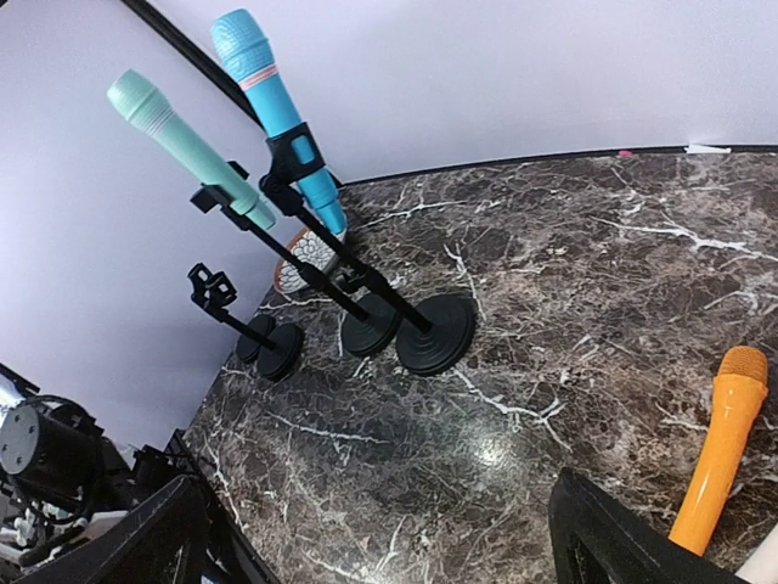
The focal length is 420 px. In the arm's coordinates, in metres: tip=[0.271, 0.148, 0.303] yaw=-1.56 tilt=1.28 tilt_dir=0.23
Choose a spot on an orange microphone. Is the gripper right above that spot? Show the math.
Orange microphone: pixel (689, 534)
Going straight down, the gripper lands at: (593, 556)
Gap right in the image ≈ 0.081 m
Gap up in the image ≈ -0.010 m, after correcting for the viewing angle (in raw pixels, the point is above the landing spot)
Image right, in the arm's axes = (cos(yaw), sin(yaw)) = (cos(-1.56), sin(-1.56)) = (0.011, -1.000)
Image up, in the arm's axes = (-sin(yaw), cos(yaw)) = (1.000, 0.011)
Move = gap right × image right + gap up × image up = 0.081 × (0.011, -1.000) + (-0.010) × (1.000, 0.011) = (-0.009, -0.081) m
Goal = tip + move = (0.271, 0.148) + (-0.009, -0.081) = (0.262, 0.067) m
Distance to move = √((-0.009)² + (-0.081)²) = 0.081 m
Lined up (within 0.02 m)? 0.081 ≥ 0.02, so no
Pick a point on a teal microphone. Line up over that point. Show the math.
Teal microphone: pixel (136, 97)
Going straight down, the gripper lands at: (593, 556)
Gap right in the image ≈ -0.182 m
Gap up in the image ≈ 0.327 m
Image right, in the arm's axes = (cos(yaw), sin(yaw)) = (cos(-1.56), sin(-1.56)) = (0.011, -1.000)
Image up, in the arm's axes = (-sin(yaw), cos(yaw)) = (1.000, 0.011)
Move = gap right × image right + gap up × image up = -0.182 × (0.011, -1.000) + 0.327 × (1.000, 0.011) = (0.325, 0.186) m
Goal = tip + move = (0.271, 0.148) + (0.325, 0.186) = (0.596, 0.334) m
Distance to move = √(0.325² + 0.186²) = 0.374 m
Lined up before the move (within 0.02 m)? 0.374 ≥ 0.02, so no
